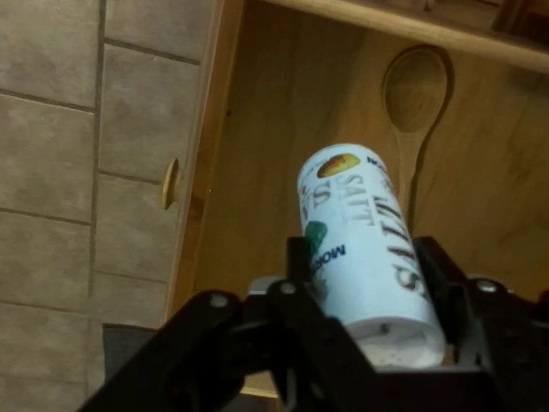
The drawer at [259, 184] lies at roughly 0.463 metres from the camera.
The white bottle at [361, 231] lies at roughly 0.161 metres from the camera.
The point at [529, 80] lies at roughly 0.411 metres from the camera.
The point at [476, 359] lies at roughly 0.104 metres from the camera.
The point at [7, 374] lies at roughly 1.441 metres from the camera.
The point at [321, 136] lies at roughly 0.437 metres from the camera.
